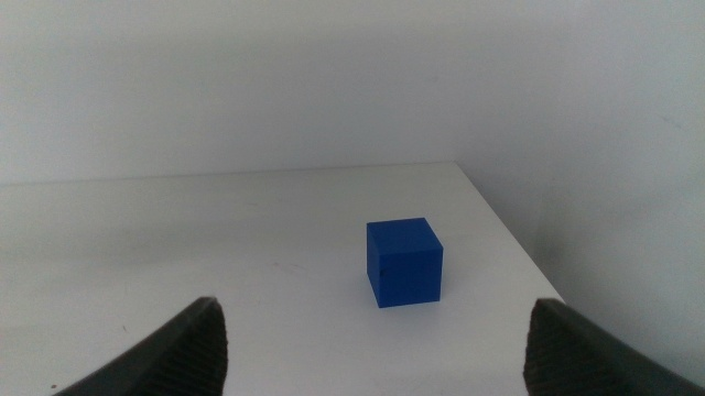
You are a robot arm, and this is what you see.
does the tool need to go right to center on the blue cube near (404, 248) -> yep
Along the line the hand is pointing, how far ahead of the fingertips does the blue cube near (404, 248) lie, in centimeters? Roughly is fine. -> 25 cm
